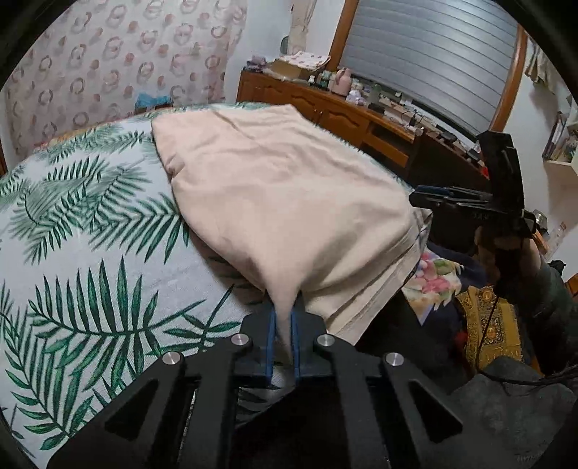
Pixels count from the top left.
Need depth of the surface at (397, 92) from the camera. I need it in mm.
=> About 1228 millimeters.
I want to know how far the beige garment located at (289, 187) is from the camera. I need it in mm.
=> About 200 millimeters.
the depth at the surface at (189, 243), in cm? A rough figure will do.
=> Somewhere near 16 centimeters.
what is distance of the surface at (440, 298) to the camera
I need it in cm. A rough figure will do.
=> Looks like 49 centimeters.
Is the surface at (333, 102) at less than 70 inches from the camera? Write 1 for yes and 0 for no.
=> 1
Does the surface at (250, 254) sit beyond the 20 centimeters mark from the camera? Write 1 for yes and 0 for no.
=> 0
